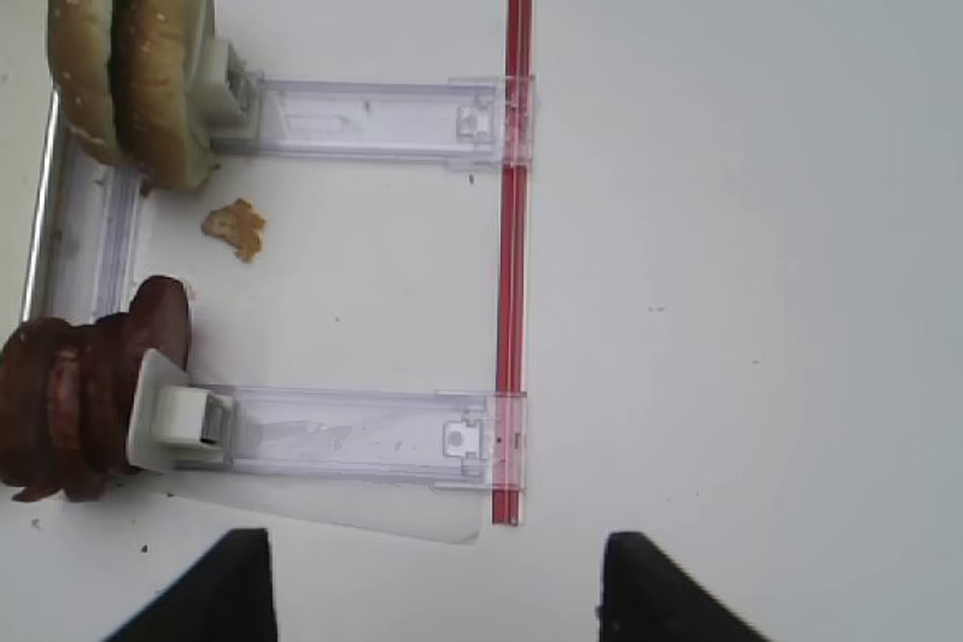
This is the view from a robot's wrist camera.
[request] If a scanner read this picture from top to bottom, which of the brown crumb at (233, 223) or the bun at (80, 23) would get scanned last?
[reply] the brown crumb
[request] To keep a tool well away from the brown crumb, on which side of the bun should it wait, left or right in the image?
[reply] left
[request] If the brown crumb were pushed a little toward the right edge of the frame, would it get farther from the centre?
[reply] no
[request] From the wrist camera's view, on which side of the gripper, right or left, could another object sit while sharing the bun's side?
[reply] left
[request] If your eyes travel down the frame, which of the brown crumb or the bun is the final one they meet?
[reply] the brown crumb
